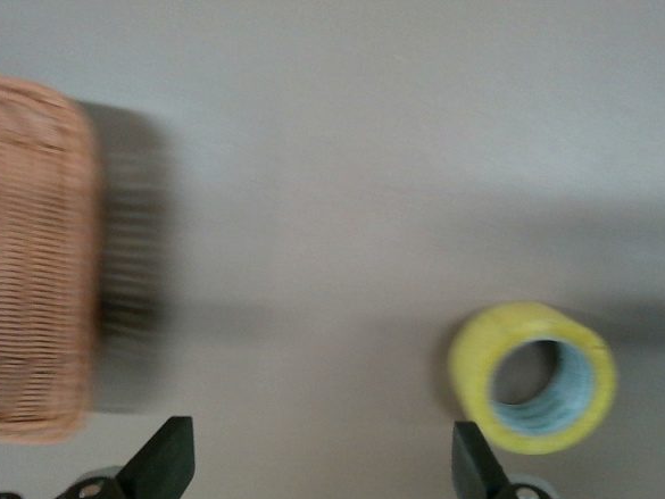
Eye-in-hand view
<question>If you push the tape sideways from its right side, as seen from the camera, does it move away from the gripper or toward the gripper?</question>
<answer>toward the gripper</answer>
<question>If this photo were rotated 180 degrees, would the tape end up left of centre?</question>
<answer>yes</answer>
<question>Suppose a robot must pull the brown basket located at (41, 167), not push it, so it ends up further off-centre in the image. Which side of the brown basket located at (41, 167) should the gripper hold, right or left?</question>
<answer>left</answer>
